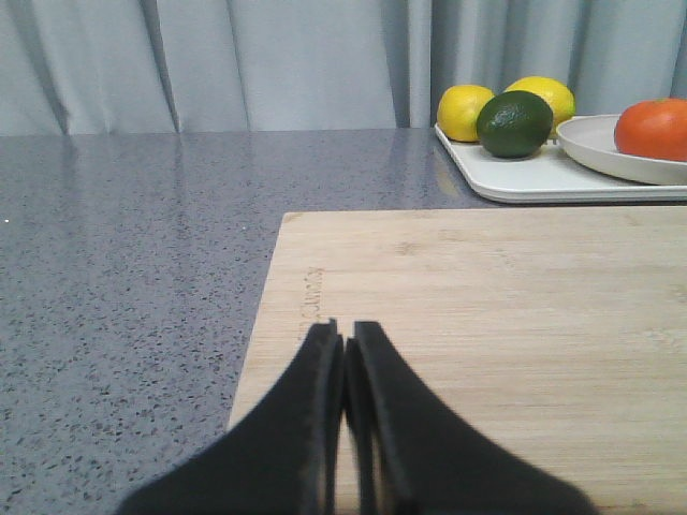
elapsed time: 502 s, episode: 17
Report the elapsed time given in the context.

502 s

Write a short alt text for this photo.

A robot gripper hovers over a bare board on a speckled countertop, with colorful produce in the background.

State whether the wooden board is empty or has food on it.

Empty

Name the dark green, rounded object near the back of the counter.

It looks like an avocado.

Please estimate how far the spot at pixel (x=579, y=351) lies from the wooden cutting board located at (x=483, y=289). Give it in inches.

about 2.3 inches

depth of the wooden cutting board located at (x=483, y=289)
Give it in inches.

about 10.8 inches

